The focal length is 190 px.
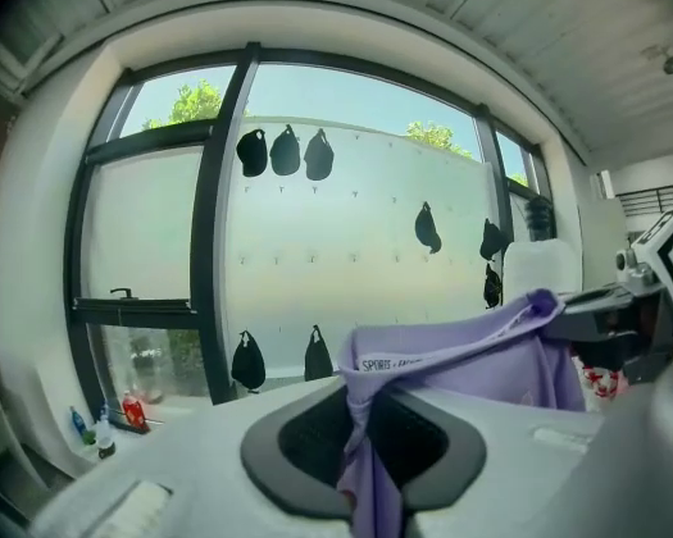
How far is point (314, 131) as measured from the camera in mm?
861

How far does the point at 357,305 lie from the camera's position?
35.14 inches

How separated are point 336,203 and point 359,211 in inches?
4.60

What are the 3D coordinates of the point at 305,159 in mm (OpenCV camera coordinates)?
(-150, -512, 849)

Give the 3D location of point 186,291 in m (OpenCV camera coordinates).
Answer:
(-0.618, 0.084, 0.699)

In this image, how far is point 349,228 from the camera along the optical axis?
0.895m

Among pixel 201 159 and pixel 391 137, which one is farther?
pixel 391 137

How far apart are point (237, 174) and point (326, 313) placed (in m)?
0.750

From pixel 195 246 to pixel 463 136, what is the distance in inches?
68.31

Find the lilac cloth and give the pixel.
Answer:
(377, 469)

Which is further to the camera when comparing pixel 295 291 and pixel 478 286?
pixel 478 286

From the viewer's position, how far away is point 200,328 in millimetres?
666

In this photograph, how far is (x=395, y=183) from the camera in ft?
3.098

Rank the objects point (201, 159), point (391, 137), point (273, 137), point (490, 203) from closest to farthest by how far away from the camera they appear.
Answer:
point (201, 159) < point (273, 137) < point (391, 137) < point (490, 203)

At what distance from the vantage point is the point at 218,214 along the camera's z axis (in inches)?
28.45

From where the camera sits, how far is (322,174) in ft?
2.843

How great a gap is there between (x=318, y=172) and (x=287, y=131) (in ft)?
0.878

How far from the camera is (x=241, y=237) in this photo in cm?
80.8
